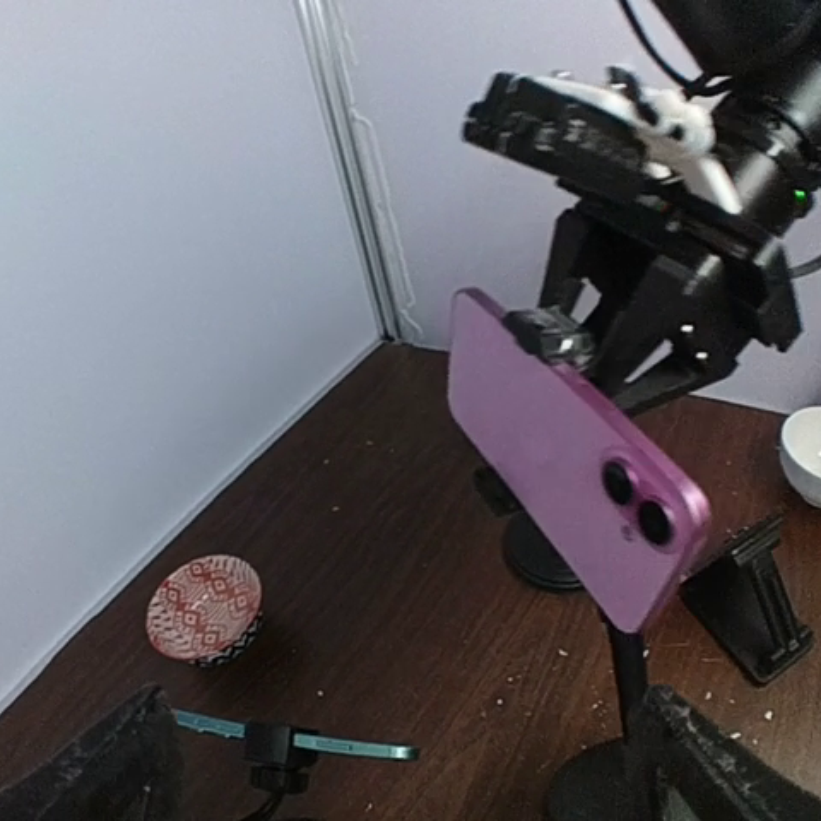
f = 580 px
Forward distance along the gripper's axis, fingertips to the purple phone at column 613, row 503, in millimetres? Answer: Something like 88 mm.
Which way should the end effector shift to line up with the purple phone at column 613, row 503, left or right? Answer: Right, that's it.
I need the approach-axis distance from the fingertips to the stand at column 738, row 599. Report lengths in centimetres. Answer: Looks like 26.3 cm.
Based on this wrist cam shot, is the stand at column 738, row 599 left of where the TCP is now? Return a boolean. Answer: False
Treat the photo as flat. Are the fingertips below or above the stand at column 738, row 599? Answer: In the photo, the fingertips are below the stand at column 738, row 599.
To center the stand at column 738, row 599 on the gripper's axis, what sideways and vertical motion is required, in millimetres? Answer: Go 288 mm to the right and 221 mm down.
